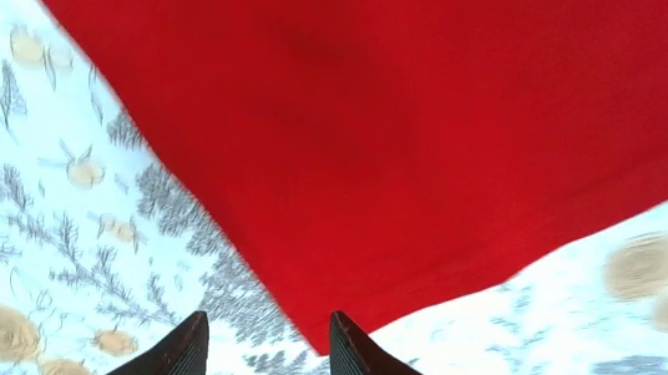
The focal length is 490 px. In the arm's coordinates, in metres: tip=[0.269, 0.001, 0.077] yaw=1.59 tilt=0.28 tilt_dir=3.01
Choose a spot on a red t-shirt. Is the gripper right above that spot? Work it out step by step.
Red t-shirt: at (398, 120)
Spot straight below the gripper: (260, 208)
Gap right in the image ≈ 0.051 m
Gap up in the image ≈ 0.037 m
Image right, in the arm's axes = (cos(yaw), sin(yaw)) = (cos(1.59), sin(1.59)) = (-0.019, 1.000)
Image up, in the arm's axes = (-sin(yaw), cos(yaw)) = (-1.000, -0.019)
Move = gap right * image right + gap up * image up = 0.051 * (-0.019, 1.000) + 0.037 * (-1.000, -0.019) = (-0.038, 0.050) m
Target = tip + move = (0.269, 0.001) + (-0.038, 0.050) = (0.231, 0.051) m
Length of the move = sqrt((-0.038)^2 + 0.050^2) = 0.063 m
Lined up (within 0.02 m)? 0.063 >= 0.02, so no
